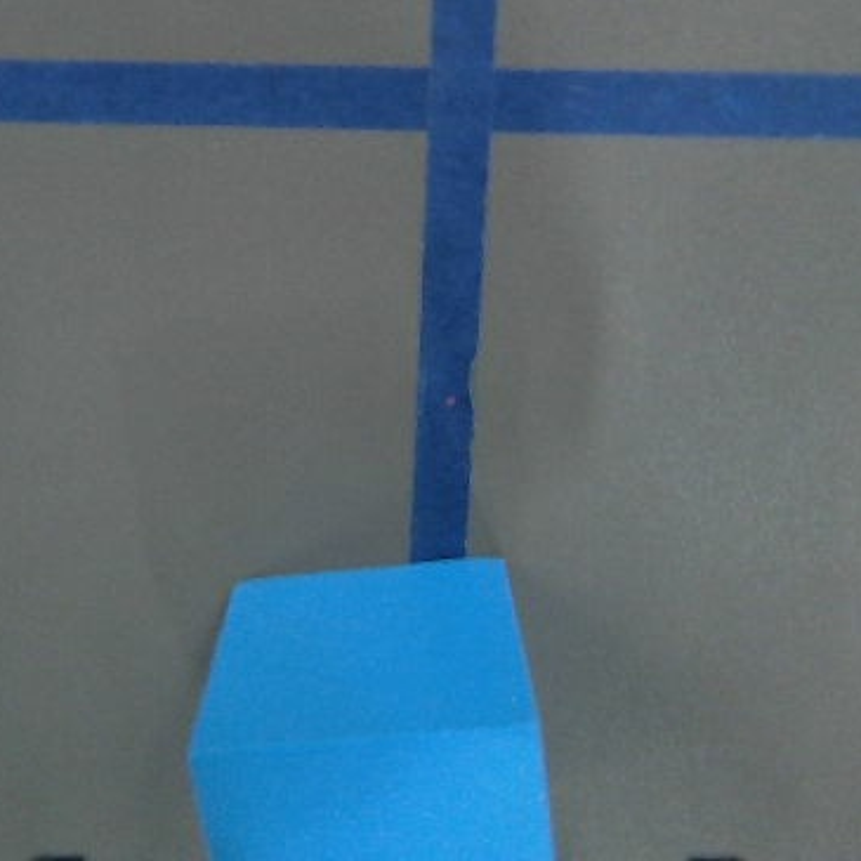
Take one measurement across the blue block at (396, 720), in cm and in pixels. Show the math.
True size ≈ 4.7 cm
Opposite edges: (193, 740), (534, 707)
Size in the image = √((534 - 193)² + (740 - 707)²) = 343 px
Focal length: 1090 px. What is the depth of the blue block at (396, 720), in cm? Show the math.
Distance from the camera = focal length × true size / size in the image = 1090 × 4.7 / 343 = 14.9 cm
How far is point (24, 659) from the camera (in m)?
0.204
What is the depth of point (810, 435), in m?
0.182
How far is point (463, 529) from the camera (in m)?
0.191
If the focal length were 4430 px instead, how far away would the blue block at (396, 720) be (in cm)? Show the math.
Distance from the camera = focal length × true size / size in the image = 4430 × 4.7 / 343 = 60.7 cm
